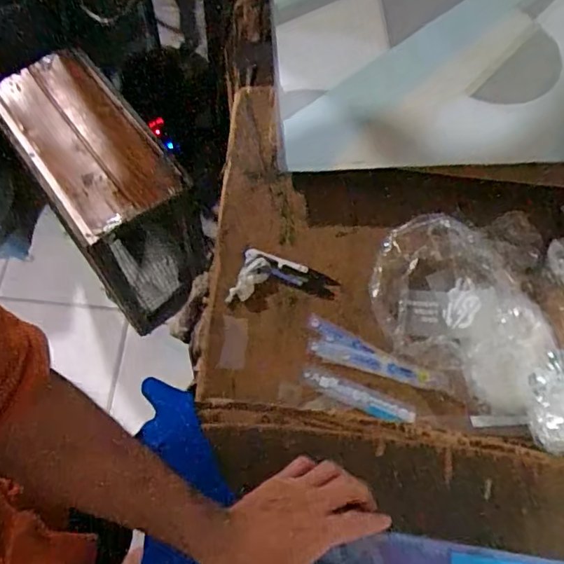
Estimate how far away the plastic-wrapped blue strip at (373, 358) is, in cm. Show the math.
Edge pixels: (307, 321), (447, 390)
True size ~ 18.4 cm
Apparent size = sqrt((447 - 307)**2 + (390 - 321)**2) = 156 px
Focal length ~ 530 px
Distance = focal length * true size / apparent size = 530 * 18.4 / 156 = 62.5 cm
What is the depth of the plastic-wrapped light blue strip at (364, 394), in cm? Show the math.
Edge pixels: (302, 374), (415, 421)
True size ~ 14.0 cm
Apparent size = sqrt((415 - 302)**2 + (421 - 374)**2) = 122 px
Distance = focal length * true size / apparent size = 530 * 14.0 / 122 = 60.8 cm
